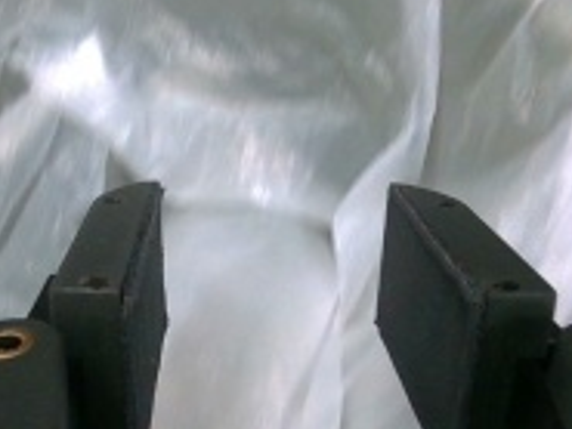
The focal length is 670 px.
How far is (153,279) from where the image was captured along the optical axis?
3.78 inches

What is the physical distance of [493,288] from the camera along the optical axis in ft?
0.262

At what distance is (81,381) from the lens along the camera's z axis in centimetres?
7.8

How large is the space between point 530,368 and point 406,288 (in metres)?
0.025

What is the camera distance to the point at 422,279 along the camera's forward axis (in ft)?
0.313

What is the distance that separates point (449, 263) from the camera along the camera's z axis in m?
0.087

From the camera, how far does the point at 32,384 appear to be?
0.066 m

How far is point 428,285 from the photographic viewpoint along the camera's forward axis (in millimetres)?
93

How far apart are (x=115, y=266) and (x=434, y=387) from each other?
45mm

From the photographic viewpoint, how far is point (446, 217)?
0.329 feet

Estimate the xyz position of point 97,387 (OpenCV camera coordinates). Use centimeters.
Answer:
(-2.3, 2.1, 7.8)

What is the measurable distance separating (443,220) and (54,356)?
0.058 m

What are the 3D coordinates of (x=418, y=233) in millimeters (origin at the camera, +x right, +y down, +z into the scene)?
(19, 3, 97)

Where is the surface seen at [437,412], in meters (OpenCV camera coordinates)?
(0.020, 0.026, 0.089)

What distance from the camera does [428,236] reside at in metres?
0.095
